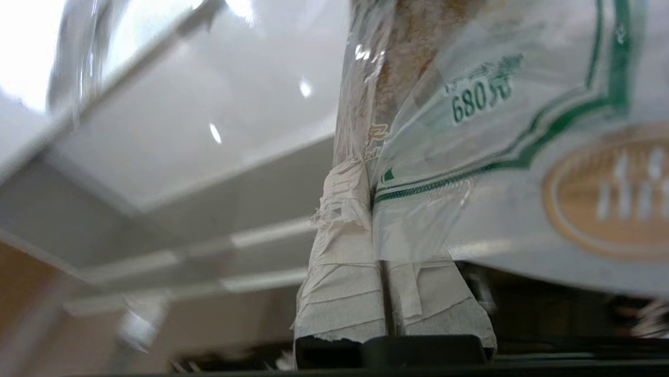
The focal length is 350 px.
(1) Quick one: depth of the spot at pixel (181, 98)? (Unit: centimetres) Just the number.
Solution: 49.1
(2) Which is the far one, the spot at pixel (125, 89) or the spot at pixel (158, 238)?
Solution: spot at pixel (158, 238)
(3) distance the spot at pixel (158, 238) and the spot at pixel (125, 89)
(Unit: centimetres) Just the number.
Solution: 24.7
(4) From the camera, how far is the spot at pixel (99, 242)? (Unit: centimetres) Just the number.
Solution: 72.9
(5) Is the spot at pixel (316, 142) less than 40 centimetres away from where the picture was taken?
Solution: Nope
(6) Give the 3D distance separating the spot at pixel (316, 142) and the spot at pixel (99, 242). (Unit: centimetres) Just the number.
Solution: 55.0
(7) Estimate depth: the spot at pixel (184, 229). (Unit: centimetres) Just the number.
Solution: 56.1
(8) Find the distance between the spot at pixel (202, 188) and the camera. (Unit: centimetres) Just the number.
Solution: 64.1
